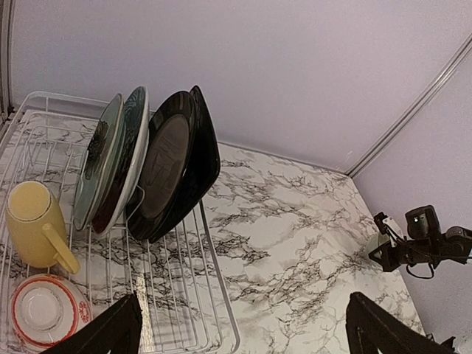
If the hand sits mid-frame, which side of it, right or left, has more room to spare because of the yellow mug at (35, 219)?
Right.

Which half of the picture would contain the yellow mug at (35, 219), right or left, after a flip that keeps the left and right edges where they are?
Left.

